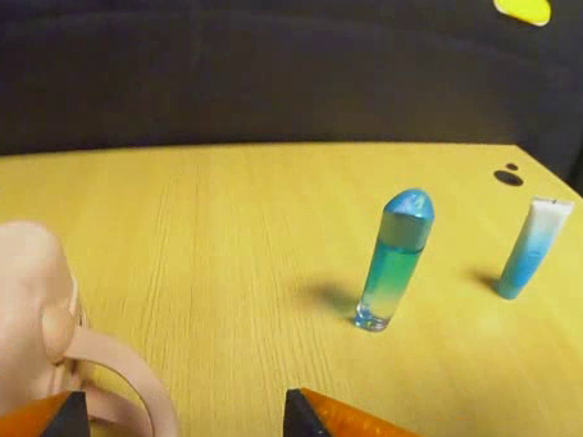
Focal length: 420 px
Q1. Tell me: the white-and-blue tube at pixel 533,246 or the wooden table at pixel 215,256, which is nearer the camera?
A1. The white-and-blue tube

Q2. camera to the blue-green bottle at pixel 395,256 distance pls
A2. 32.4 centimeters

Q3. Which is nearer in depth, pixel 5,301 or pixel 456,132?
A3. Pixel 5,301

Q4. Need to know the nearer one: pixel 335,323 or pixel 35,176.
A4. Pixel 335,323

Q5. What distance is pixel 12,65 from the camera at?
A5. 43.8 centimeters

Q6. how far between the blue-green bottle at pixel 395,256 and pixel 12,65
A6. 54.4 centimeters

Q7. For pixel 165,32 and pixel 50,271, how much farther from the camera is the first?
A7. 27.0 centimeters

